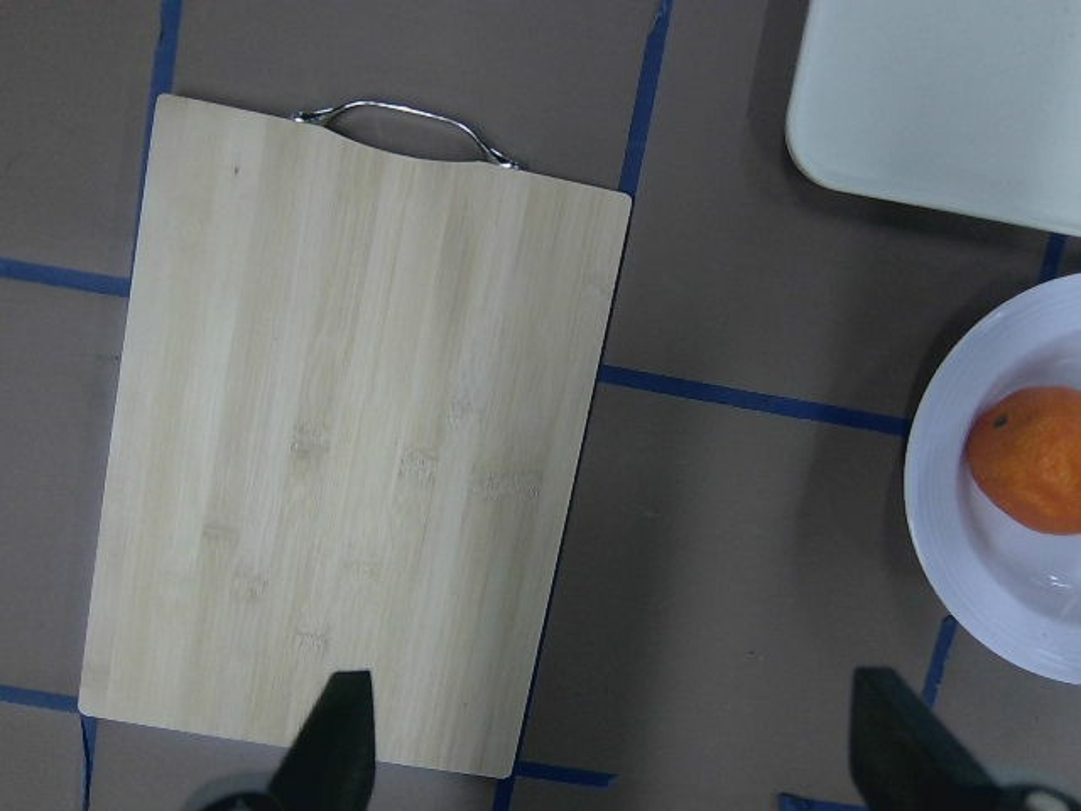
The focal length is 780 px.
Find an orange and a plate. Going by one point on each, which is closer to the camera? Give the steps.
Orange: at (1022, 448), depth ≈ 39.4 cm
Plate: at (1007, 578), depth ≈ 43.9 cm
Comparison: 39.4 < 43.9
Closer: orange
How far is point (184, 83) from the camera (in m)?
0.389
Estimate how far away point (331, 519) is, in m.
0.420
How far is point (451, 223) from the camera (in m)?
0.401
